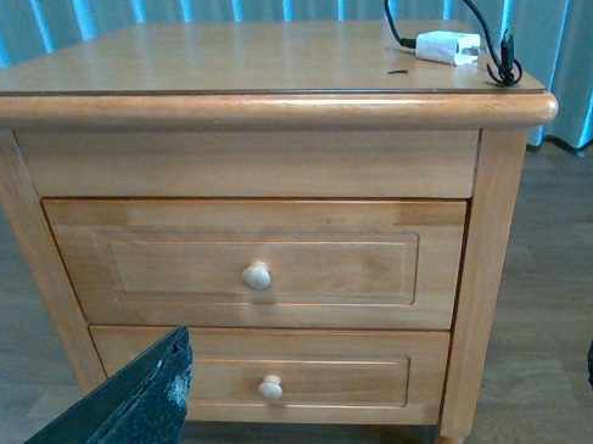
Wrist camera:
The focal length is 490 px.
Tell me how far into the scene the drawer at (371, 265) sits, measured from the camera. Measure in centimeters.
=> Somewhere near 44.8 cm.
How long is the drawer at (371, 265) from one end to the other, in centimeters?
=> It's 37.2 cm long.
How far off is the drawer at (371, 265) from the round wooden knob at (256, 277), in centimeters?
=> Roughly 10.6 cm.
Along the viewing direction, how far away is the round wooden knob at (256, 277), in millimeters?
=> The camera is 439 mm from the round wooden knob at (256, 277).
